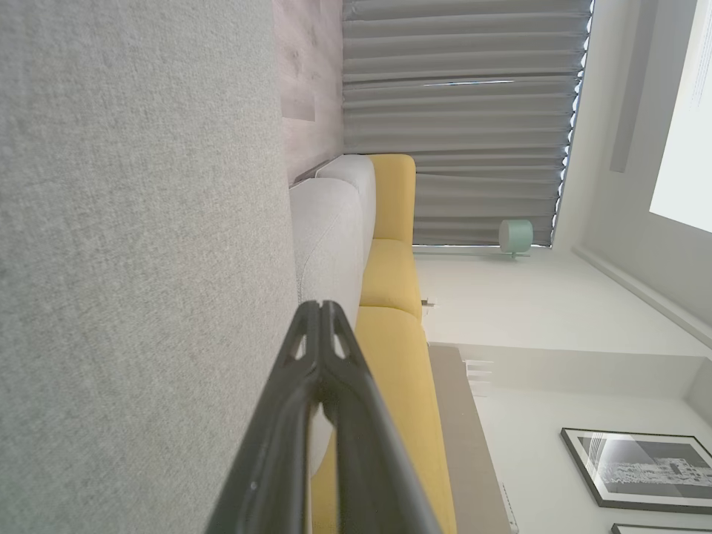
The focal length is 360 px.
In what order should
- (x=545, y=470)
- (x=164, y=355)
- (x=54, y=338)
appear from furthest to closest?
(x=545, y=470) > (x=164, y=355) > (x=54, y=338)

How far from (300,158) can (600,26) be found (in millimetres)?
2900

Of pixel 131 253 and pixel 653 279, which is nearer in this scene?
pixel 131 253

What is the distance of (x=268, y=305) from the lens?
30.0 centimetres

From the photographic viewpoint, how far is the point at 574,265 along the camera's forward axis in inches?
131.19

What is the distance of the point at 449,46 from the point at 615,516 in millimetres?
3406

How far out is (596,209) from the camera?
349.4 centimetres

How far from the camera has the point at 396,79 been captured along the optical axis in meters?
3.370

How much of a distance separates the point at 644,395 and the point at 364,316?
5.403 ft

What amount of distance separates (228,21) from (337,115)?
10.204 feet

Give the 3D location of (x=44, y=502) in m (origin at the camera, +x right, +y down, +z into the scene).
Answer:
(-0.103, 0.078, 0.103)

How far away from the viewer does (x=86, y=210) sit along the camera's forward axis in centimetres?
11.9

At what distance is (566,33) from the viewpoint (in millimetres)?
3164

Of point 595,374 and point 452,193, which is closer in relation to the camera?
point 595,374

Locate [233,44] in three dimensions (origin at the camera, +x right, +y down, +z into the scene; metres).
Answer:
(-0.081, -0.147, 0.237)

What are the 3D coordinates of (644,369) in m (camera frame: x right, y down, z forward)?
(1.527, 0.548, 2.019)

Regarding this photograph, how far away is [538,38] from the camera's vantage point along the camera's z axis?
318.7 cm

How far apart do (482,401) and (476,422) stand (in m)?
0.564

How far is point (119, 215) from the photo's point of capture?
0.133 metres

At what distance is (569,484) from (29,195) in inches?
78.33

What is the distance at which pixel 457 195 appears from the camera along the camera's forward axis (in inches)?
144.80

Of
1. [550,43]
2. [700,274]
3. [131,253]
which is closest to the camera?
[131,253]

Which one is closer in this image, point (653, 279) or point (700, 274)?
point (700, 274)
